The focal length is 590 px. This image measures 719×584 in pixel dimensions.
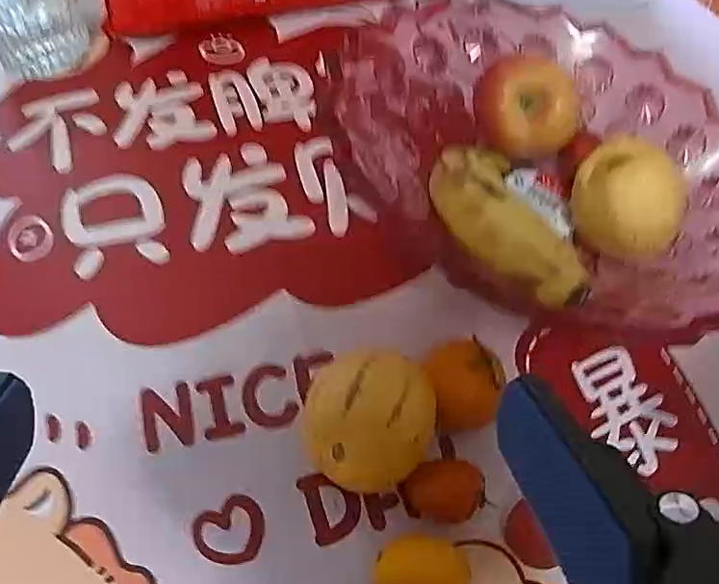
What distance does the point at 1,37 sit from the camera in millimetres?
353

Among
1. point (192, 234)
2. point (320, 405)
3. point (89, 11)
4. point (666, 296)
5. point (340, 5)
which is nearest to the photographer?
point (320, 405)

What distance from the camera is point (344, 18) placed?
458 mm

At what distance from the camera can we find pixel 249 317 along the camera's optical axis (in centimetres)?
28.3

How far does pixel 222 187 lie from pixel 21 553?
8.89 inches

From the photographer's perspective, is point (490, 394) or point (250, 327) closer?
point (490, 394)

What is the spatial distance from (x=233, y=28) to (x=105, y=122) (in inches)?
5.77

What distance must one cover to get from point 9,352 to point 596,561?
0.879 ft

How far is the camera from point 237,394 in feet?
0.852

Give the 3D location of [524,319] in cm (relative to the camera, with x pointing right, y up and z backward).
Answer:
(8.6, -1.6, -30.2)

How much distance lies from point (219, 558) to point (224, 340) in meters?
0.104

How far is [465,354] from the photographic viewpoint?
247 mm

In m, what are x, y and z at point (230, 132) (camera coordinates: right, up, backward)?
(-0.081, 0.101, -0.360)

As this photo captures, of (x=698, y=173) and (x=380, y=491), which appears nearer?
(x=380, y=491)

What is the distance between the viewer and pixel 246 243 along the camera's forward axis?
1.016ft

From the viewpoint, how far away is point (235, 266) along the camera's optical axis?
0.985 ft

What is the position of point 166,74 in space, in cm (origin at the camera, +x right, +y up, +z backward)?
(-13.7, 15.7, -39.0)

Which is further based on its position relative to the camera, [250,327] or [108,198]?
[108,198]

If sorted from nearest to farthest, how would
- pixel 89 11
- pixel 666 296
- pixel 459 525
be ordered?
pixel 459 525 < pixel 666 296 < pixel 89 11

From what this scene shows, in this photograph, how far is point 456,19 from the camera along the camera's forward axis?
1.201 ft

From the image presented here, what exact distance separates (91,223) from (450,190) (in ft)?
0.638

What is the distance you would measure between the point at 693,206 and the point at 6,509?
398 millimetres

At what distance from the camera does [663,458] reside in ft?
0.865
